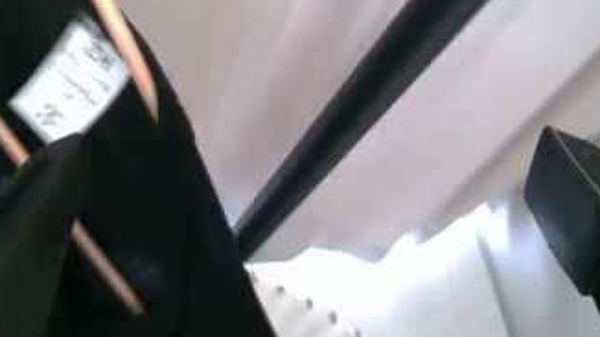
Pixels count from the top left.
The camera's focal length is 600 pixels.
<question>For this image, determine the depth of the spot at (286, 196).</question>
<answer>about 12.2 inches</answer>
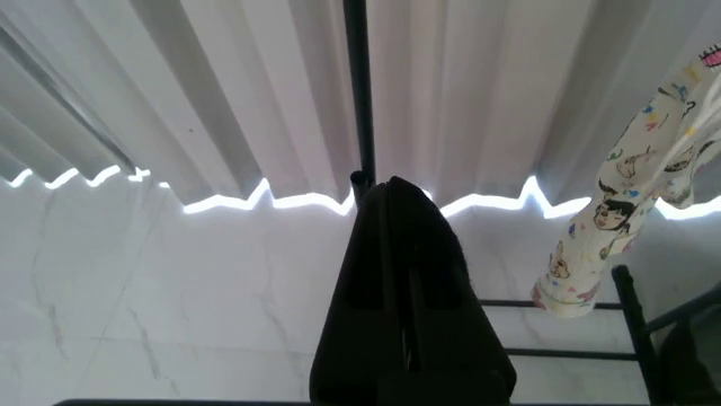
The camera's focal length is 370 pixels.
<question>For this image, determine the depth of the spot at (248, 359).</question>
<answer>about 44.9 inches</answer>
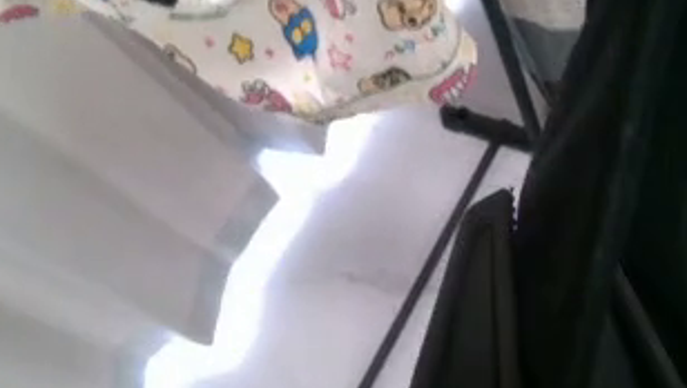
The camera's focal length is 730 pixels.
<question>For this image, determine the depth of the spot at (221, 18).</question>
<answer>about 23.7 inches</answer>
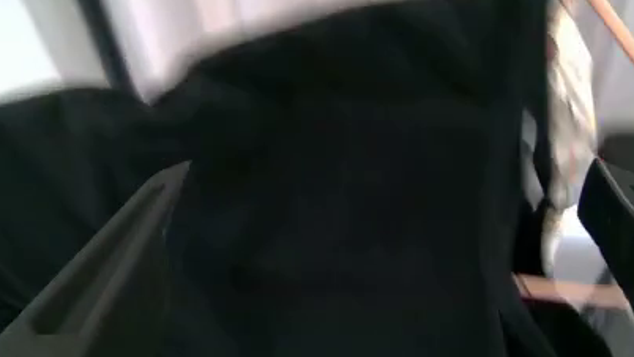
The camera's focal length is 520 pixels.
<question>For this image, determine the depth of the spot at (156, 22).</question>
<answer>about 34.8 inches</answer>
